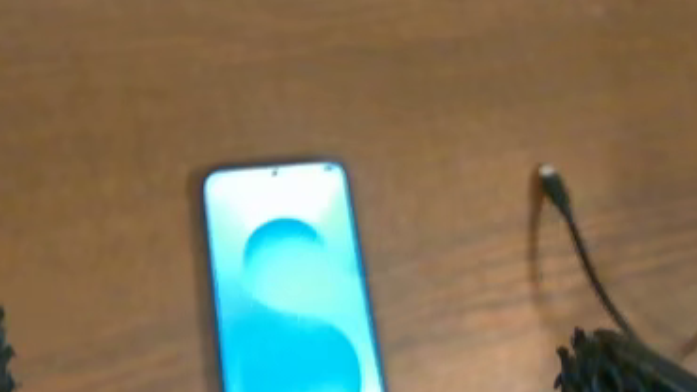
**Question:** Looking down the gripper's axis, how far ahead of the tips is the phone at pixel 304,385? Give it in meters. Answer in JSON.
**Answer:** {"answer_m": 0.133}

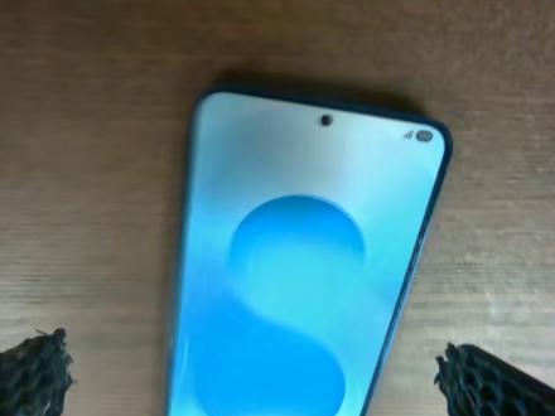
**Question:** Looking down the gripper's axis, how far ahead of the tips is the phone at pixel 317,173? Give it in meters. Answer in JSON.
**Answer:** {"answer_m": 0.047}

